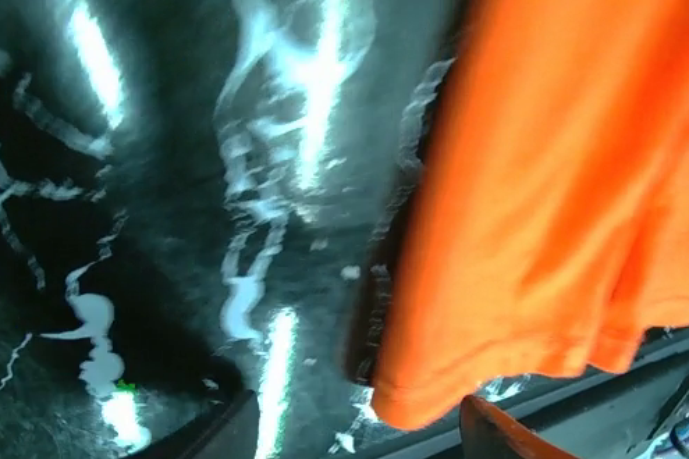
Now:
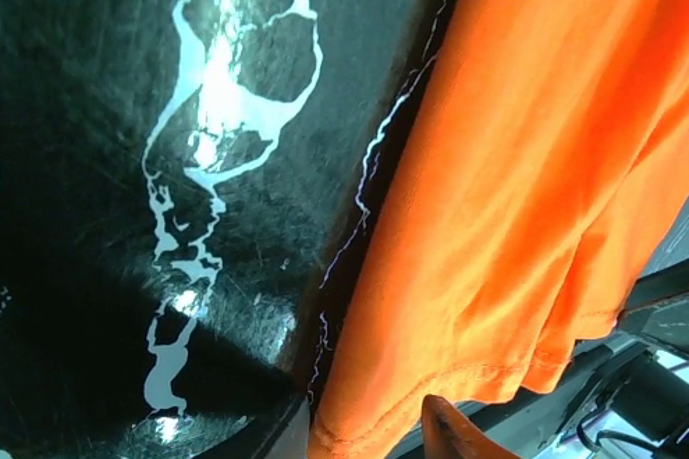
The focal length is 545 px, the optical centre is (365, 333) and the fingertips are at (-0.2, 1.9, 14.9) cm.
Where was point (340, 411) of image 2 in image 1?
[397, 361]
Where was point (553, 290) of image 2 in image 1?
[611, 259]
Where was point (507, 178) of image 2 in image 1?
[551, 141]
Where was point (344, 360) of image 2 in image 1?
[397, 313]
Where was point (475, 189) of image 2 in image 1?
[518, 151]
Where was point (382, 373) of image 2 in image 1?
[435, 329]
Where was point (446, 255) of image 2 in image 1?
[495, 213]
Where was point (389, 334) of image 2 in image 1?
[439, 288]
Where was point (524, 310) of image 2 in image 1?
[583, 280]
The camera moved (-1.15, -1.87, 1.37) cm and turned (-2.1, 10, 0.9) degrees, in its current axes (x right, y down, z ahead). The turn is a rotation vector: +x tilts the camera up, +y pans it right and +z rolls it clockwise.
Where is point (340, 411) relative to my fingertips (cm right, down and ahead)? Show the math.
Same point in image 1: (397, 361)
Lens distortion: small
Without the rotation = (397, 361) rotated by (2.1, -10, -0.9) degrees = (302, 341)
Disparity in y = 341 − 411 = -70 px
Pixels from centre = 341 − 333 = 8 px
Depth = (focal length × move down − pixels from centre × move ahead) ÷ disparity = (545 × (-1.87) − 8 × 1.37) ÷ (-70) = (-1019.15 − 10.96) ÷ (-70) = -1030.11 ÷ (-70) = 14.7 cm
Right of the camera = (x − centre x) × depth ÷ focal length = (340 − 365) × 14.7 ÷ 545 = -0.7 cm
Down from the camera = (y − centre y) × depth ÷ focal length = (411 − 333) × 14.7 ÷ 545 = 2.1 cm
From the fingertips = (right, down, depth) − fingertips = (-0.7, 2.1, 14.7) − (-0.2, 1.9, 14.9) = (-0.5, 0.2, -0.2) cm
Between the fingers? yes
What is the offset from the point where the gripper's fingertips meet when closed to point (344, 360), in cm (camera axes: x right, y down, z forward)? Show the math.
Same point in image 1: (397, 313)
Lens distortion: small
Without the rotation = (397, 313) rotated by (2.1, -10, -0.9) degrees = (301, 293)
Disparity in y = 293 − 360 = -67 px
Pixels from centre = 293 − 333 = -40 px
Depth = (focal length × move down − pixels from centre × move ahead) ÷ disparity = (545 × (-1.87) − (-40) × 1.37) ÷ (-67) = (-1019.15 − (-54.8)) ÷ (-67) = -964.35 ÷ (-67) = 14.4 cm
Right of the camera = (x − centre x) × depth ÷ focal length = (344 − 365) × 14.4 ÷ 545 = -0.6 cm
Down from the camera = (y − centre y) × depth ÷ focal length = (360 − 333) × 14.4 ÷ 545 = 0.7 cm
From the fingertips = (right, down, depth) − fingertips = (-0.6, 0.7, 14.4) − (-0.2, 1.9, 14.9) = (-0.4, -1.2, -0.5) cm
Between the fingers? maybe
